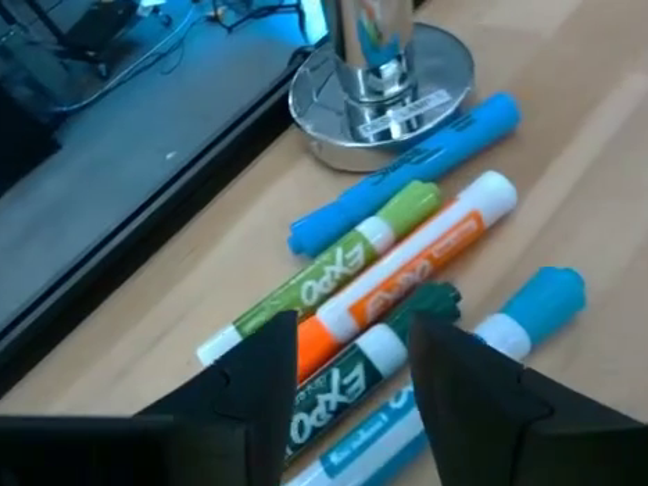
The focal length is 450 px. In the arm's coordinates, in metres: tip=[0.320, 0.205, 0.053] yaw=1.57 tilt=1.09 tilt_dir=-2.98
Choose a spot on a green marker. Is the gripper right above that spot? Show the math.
Green marker: pixel (371, 360)
Spot straight below the gripper: (391, 404)
Error right in the picture ≈ -0.005 m
Error up in the picture ≈ 0.016 m
Picture right, in the arm's axes = (cos(yaw), sin(yaw)) = (cos(1.57), sin(1.57)) = (0.001, 1.000)
Picture up, in the arm's axes = (-sin(yaw), cos(yaw)) = (-1.000, 0.001)
Move = error right * picture right + error up * picture up = -0.005 * (0.001, 1.000) + 0.016 * (-1.000, 0.001) = (-0.016, -0.005) m
Target = tip + move = (0.320, 0.205) + (-0.016, -0.005) = (0.304, 0.200) m
Distance to move = sqrt((-0.016)^2 + (-0.005)^2) = 0.017 m
Lined up (within 0.02 m)? 0.017 < 0.02, so yes
